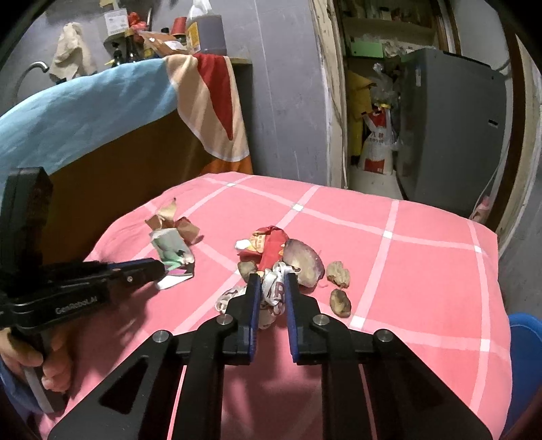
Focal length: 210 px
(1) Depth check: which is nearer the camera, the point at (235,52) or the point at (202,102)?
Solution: The point at (202,102)
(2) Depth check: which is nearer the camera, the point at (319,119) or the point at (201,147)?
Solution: The point at (201,147)
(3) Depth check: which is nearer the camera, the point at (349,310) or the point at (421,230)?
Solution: The point at (349,310)
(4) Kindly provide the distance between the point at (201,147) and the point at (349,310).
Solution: Approx. 41 centimetres
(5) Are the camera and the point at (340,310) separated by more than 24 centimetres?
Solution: No
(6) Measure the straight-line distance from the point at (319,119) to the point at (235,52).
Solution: Approx. 34 centimetres
